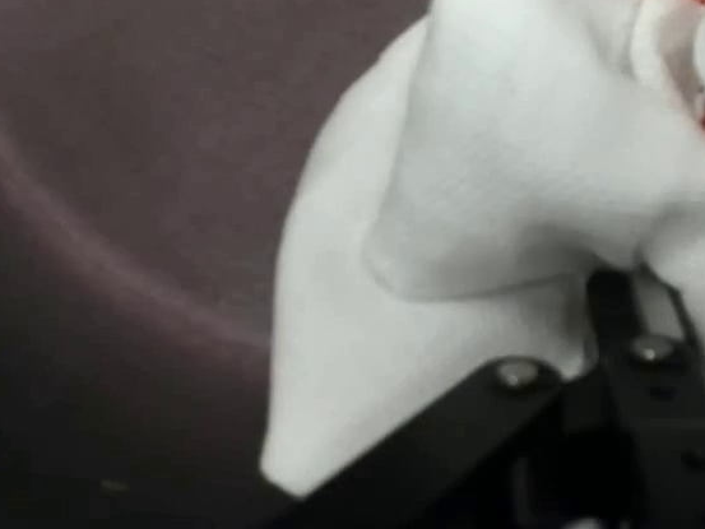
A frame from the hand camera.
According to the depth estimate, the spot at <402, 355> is 0.15 m from the camera.
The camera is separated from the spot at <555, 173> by 0.14 m.
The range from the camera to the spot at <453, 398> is 0.12 m.
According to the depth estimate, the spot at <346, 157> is 0.16 m from the camera.
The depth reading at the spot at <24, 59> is 0.20 m.
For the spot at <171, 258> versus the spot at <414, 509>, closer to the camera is the spot at <414, 509>.
